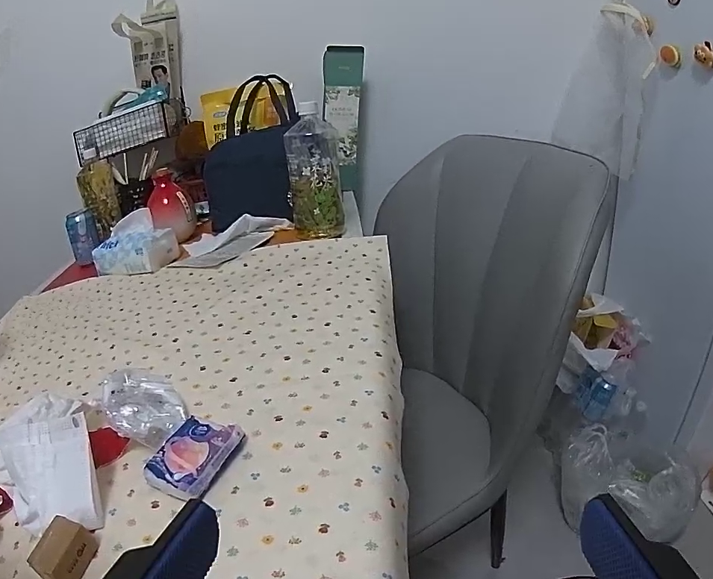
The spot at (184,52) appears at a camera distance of one hundred centimetres.
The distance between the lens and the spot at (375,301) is fifty-five centimetres.
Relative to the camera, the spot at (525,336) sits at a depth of sixty-two centimetres.
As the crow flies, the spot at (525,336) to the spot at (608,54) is eighty-nine centimetres.
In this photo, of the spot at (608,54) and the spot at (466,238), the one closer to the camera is the spot at (466,238).
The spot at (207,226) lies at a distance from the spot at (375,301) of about fifty-four centimetres.
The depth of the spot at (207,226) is ninety-four centimetres.
